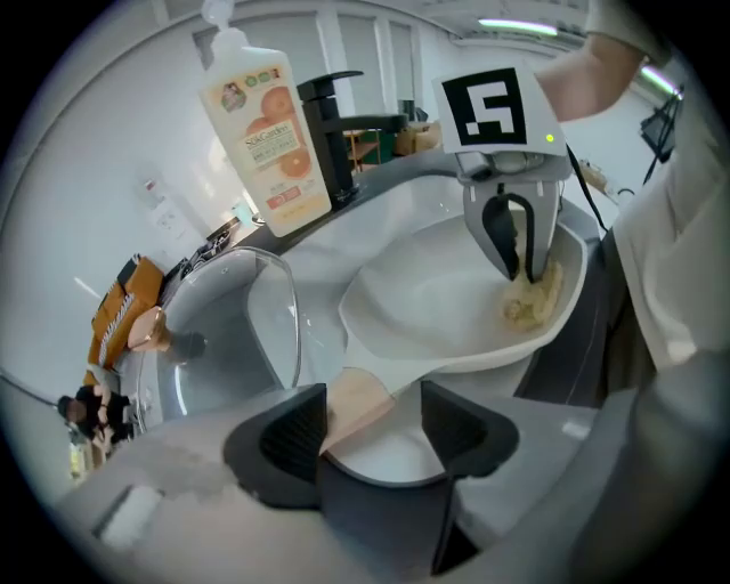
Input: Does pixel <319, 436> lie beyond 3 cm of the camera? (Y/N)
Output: Y
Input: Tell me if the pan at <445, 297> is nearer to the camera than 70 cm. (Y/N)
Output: Y
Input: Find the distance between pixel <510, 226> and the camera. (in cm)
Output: 15.8 cm
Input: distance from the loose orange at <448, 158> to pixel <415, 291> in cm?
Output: No loose orange in this image
